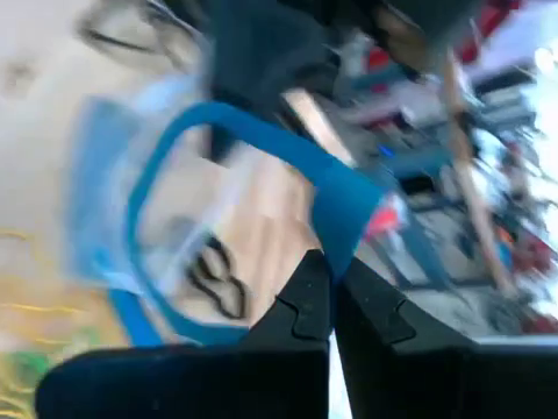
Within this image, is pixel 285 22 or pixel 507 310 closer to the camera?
pixel 285 22

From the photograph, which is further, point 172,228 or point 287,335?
point 172,228

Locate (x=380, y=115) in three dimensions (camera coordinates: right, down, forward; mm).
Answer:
(815, -749, 2991)

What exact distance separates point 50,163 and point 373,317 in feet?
1.063

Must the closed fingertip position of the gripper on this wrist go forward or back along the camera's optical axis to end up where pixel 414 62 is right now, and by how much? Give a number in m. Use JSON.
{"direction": "forward", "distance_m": 0.076}

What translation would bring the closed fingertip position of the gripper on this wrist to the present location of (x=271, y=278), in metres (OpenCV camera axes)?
(-0.025, 0.081, 0.438)

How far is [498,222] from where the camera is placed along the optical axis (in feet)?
5.161

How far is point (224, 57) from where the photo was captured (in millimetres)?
178

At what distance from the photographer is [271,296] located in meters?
0.539

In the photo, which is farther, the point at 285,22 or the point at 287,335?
the point at 285,22

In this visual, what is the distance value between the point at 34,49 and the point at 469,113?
133.4 cm

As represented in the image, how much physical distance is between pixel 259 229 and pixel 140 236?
0.200 meters

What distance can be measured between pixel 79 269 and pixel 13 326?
61 mm

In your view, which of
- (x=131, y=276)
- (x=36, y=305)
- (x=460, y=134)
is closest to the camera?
(x=36, y=305)

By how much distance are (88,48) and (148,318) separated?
0.260 metres

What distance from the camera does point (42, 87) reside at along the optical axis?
31.9cm

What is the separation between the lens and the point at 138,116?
39.7 cm

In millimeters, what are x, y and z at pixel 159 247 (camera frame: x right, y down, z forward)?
(-121, 38, 391)

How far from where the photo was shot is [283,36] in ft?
0.562

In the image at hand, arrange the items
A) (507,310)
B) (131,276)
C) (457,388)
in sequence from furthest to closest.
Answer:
(507,310)
(131,276)
(457,388)

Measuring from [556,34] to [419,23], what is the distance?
3148 mm

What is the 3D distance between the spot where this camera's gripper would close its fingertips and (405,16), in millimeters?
133

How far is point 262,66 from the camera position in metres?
0.176

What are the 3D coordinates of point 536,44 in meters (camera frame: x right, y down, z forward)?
(1.754, -1.120, 2.478)

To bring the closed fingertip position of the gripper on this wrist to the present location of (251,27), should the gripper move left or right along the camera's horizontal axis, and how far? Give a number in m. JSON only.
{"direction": "left", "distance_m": 0.027}

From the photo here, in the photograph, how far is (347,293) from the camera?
3.12 inches

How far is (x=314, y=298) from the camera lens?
74mm
